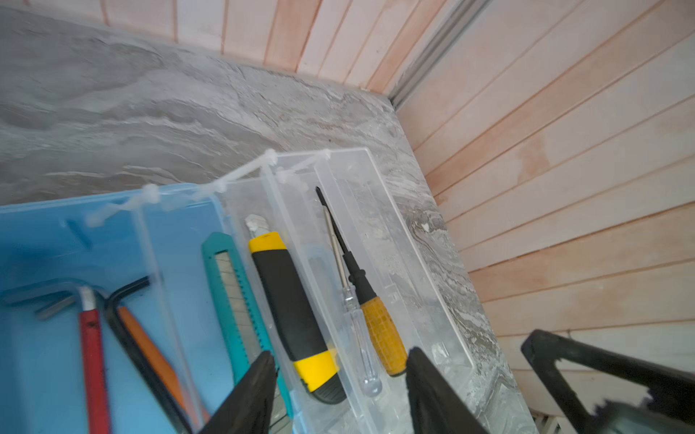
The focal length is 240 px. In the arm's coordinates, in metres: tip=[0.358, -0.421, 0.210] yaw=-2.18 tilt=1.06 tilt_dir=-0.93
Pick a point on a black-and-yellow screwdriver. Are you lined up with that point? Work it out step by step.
Black-and-yellow screwdriver: at (384, 336)
Where the gripper would land if it went straight down: (240, 369)
Offset right in the picture ≈ 0.082 m
Offset up in the picture ≈ 0.019 m
Picture right, in the arm's axes = (cos(yaw), sin(yaw)) = (cos(-2.18), sin(-2.18)) = (-0.572, -0.820)
Picture up, in the arm's axes = (-sin(yaw), cos(yaw)) = (0.820, -0.572)
Move = offset right × picture right + offset up × picture up = 0.082 × (-0.572, -0.820) + 0.019 × (0.820, -0.572) = (-0.031, -0.078) m
Target = tip + move = (0.358, -0.421) + (-0.031, -0.078) = (0.327, -0.499) m
Distance to move = √((-0.031)² + (-0.078)²) = 0.084 m
Lined up (within 0.02 m)? 0.084 ≥ 0.02, so no
